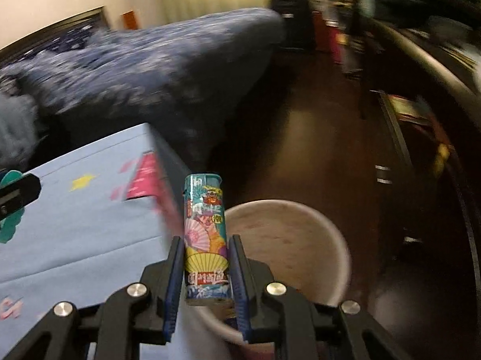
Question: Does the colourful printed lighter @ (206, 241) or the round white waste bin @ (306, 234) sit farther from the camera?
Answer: The round white waste bin, it's more distant.

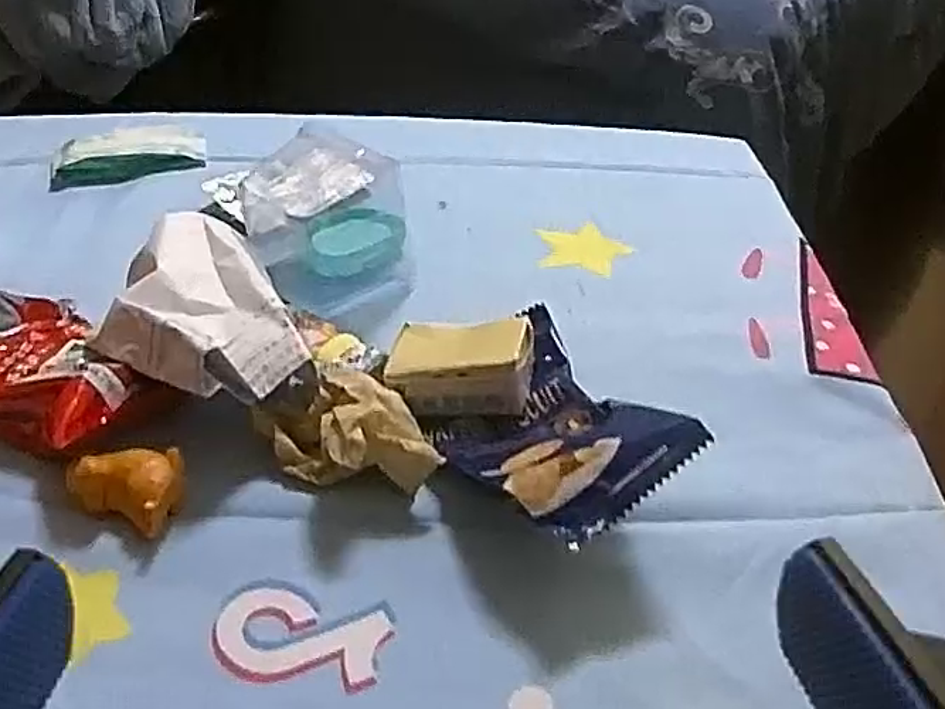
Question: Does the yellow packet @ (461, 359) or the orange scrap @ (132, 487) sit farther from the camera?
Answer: The yellow packet, it's more distant.

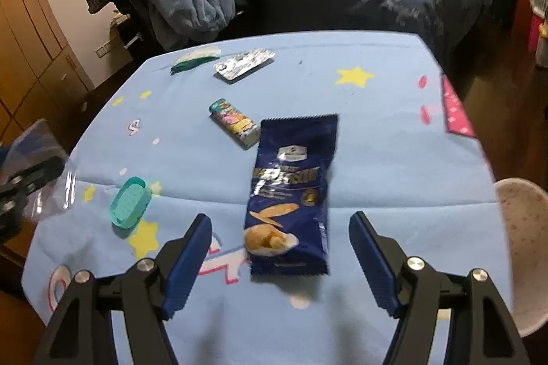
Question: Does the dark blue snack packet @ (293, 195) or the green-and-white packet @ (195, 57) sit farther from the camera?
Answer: The green-and-white packet, it's more distant.

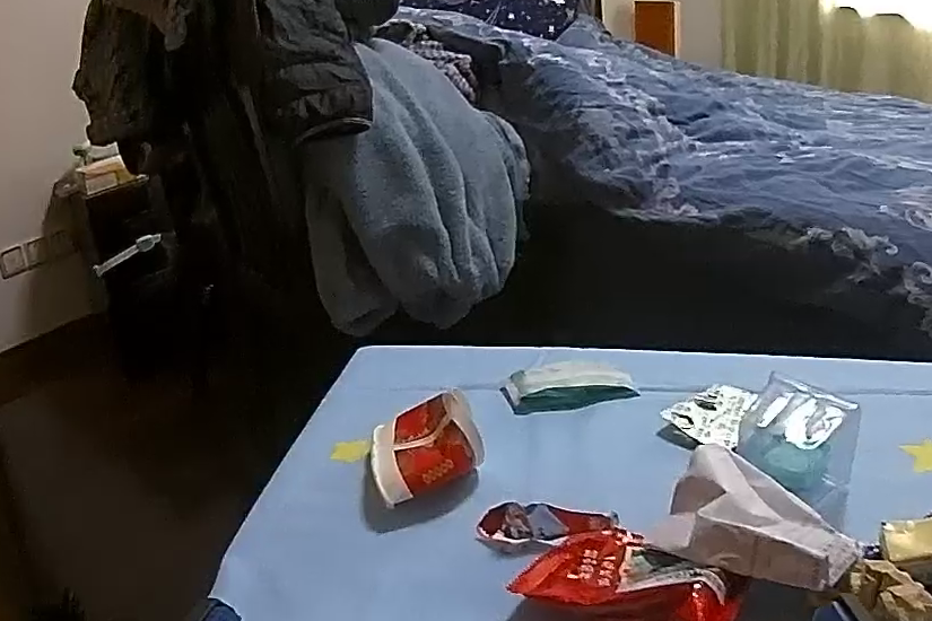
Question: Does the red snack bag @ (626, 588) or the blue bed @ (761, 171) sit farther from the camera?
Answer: The blue bed, it's more distant.

